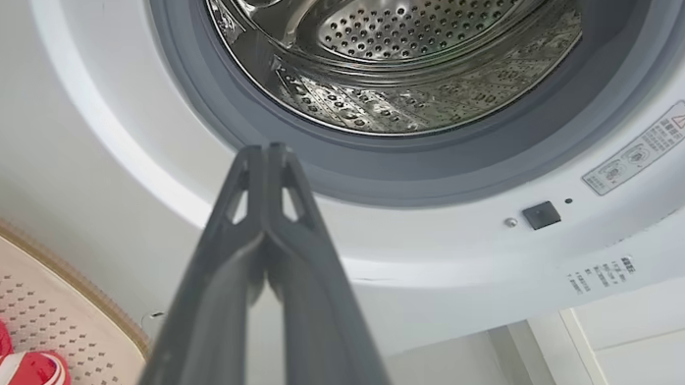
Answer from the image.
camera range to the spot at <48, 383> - 420 mm.
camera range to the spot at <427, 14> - 703 mm.
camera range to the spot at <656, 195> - 382 mm.
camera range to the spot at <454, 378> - 1356 mm.
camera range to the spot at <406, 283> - 455 mm.
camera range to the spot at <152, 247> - 459 mm.
